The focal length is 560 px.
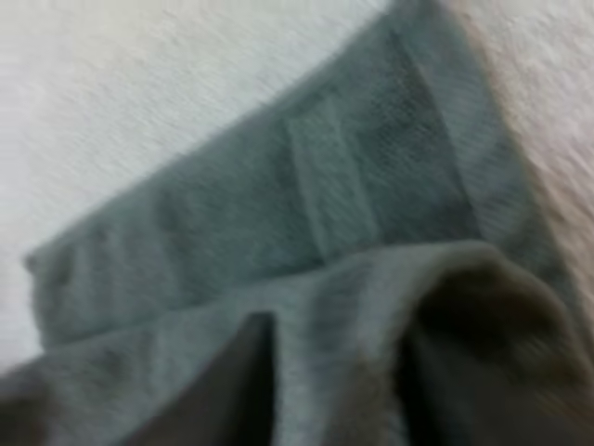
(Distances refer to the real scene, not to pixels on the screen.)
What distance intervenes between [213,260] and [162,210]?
0.097 ft

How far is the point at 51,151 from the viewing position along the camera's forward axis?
301 mm

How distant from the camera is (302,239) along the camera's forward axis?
0.15 m

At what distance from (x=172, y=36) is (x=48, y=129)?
0.10 m

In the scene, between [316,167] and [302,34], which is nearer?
[316,167]

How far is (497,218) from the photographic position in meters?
0.12

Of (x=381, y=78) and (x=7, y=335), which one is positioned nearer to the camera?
(x=381, y=78)

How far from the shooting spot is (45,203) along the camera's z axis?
12.01 inches

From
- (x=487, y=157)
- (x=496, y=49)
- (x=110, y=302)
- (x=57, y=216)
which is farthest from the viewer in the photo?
(x=57, y=216)

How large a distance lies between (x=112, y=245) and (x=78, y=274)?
0.02 m

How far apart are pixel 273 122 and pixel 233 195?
0.03m

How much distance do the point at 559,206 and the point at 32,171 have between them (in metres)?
0.27

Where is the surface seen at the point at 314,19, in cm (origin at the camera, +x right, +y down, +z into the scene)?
(0.4, -7.4, 19.8)

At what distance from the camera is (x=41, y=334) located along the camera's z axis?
24.5 centimetres

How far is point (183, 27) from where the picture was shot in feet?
0.79

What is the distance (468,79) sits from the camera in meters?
0.13

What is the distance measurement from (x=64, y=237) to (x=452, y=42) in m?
0.18

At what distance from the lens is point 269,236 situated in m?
0.16

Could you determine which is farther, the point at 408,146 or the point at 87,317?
the point at 87,317

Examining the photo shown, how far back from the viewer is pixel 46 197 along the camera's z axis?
0.30m

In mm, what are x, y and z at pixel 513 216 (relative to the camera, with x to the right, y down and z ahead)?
(44, -3, 119)

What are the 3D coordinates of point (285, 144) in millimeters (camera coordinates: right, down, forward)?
(-5, -24, 158)

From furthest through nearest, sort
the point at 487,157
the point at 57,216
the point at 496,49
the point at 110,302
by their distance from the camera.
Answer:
1. the point at 57,216
2. the point at 110,302
3. the point at 496,49
4. the point at 487,157
